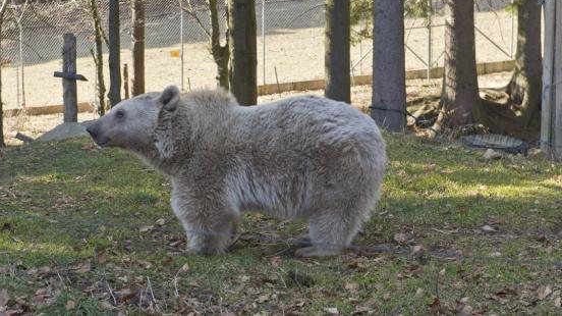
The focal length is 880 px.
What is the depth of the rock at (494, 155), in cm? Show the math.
Endpoints: (483, 156), (502, 153)
True size ~ 26.3 cm
Size in the image = sqrt((502 - 483)**2 + (156 - 153)**2) = 19 px
Depth = focal length * true size / size in the image = 880 * 26.3 / 19 = 1218.1 cm
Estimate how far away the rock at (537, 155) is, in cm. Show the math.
Endpoints: (527, 155), (547, 155)
True size ~ 28.3 cm
Size in the image = 547 - 527 = 20 px
Depth = focal length * true size / size in the image = 880 * 28.3 / 20 = 1245.2 cm
